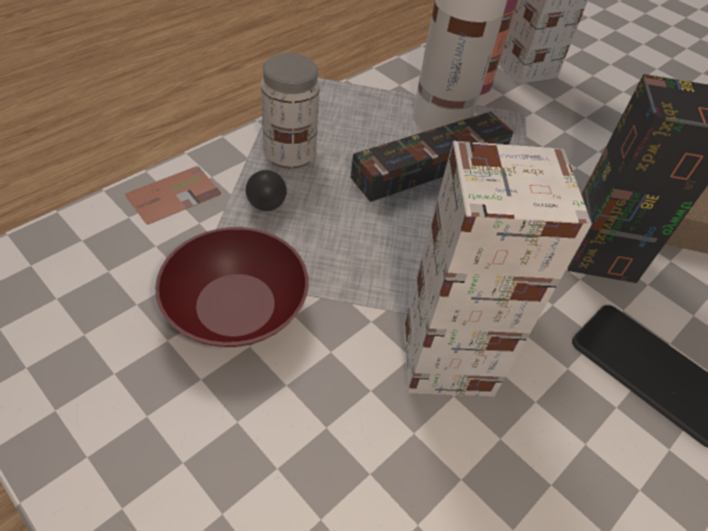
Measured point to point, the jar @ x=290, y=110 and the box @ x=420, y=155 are 15.1 centimeters apart.
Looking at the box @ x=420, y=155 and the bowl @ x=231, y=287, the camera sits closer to the bowl.
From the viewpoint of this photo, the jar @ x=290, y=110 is 60.8 centimeters away.
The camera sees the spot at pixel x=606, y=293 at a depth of 59.9 centimeters.
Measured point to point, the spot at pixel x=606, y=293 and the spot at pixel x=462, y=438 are 23.0 centimeters apart.
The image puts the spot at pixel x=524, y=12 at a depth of 78.3 centimeters.
